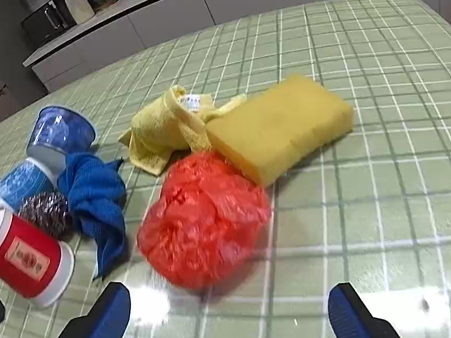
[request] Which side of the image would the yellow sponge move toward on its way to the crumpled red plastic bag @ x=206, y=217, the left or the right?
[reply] left
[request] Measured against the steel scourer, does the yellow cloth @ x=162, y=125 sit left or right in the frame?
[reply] right
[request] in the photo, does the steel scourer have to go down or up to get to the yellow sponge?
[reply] up
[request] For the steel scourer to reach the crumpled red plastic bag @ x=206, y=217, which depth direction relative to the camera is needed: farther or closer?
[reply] closer
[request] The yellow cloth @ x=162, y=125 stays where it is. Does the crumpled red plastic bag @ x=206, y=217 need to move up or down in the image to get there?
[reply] up
